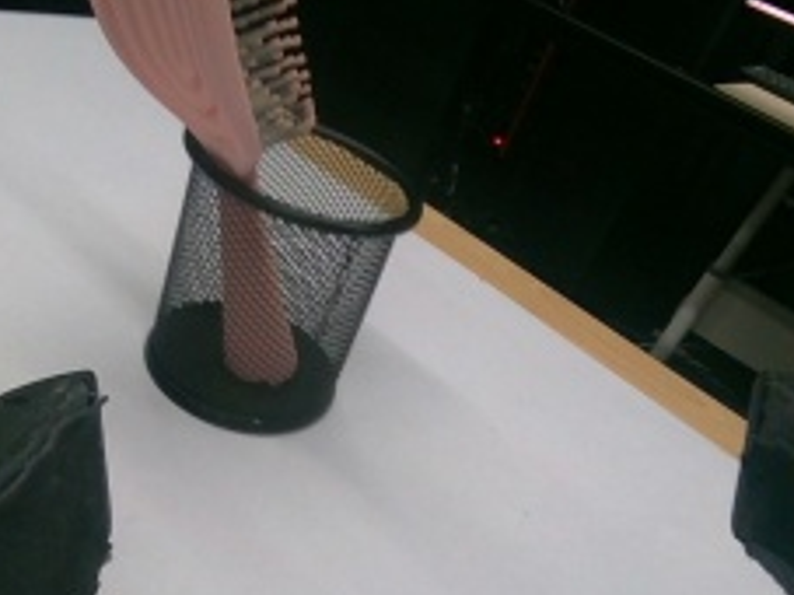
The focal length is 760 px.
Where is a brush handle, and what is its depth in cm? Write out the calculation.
Position in the image: (253, 309)
Endpoints: (226, 289), (282, 287)
Size in pixels = sqrt((282 - 226)^2 + (289 - 287)^2) = 56 px
Real size: about 2.1 cm
Depth = focal length * real size / size in pixels = 760 * 2.1 / 56 = 28.5 cm
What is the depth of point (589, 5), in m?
1.849
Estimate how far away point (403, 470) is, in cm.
31.7
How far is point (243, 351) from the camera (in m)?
0.284
